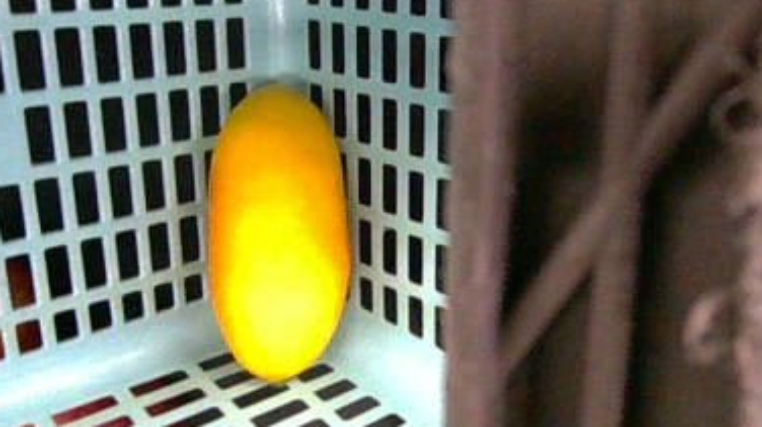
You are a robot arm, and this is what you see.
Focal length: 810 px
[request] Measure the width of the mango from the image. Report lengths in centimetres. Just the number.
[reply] 5.3
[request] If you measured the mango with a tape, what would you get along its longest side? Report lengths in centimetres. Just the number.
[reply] 11.4
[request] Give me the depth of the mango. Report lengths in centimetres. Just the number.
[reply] 29.7
